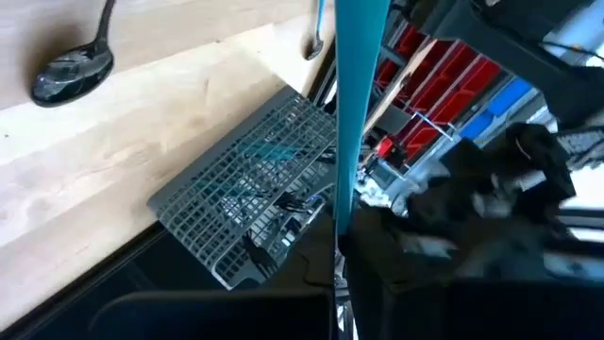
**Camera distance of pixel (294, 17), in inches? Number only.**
15.9

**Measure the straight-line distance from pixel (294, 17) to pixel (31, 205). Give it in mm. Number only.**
353

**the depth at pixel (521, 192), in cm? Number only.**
24.3

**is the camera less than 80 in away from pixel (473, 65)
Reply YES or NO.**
NO.

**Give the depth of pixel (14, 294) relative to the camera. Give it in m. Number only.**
0.326

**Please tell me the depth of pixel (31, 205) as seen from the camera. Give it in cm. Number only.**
26.3

